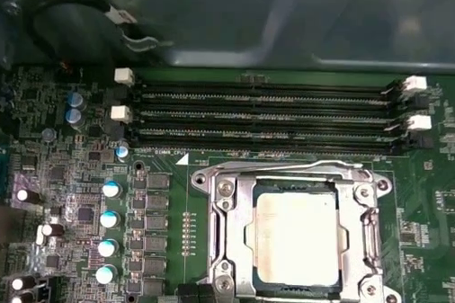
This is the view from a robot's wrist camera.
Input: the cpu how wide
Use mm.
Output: 44 mm
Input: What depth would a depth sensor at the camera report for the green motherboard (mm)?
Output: 183 mm
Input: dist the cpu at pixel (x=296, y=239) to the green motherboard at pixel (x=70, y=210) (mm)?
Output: 113 mm
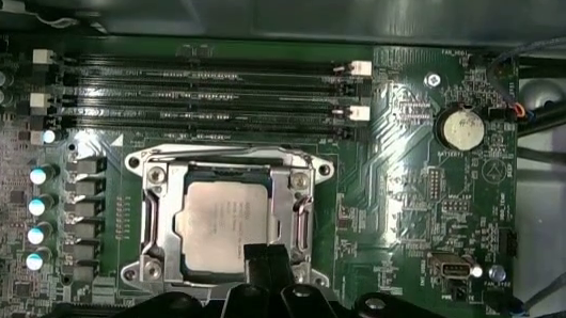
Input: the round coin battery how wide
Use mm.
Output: 23 mm
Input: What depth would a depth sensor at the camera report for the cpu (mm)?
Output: 201 mm
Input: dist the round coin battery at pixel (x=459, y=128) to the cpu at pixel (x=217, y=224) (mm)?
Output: 126 mm
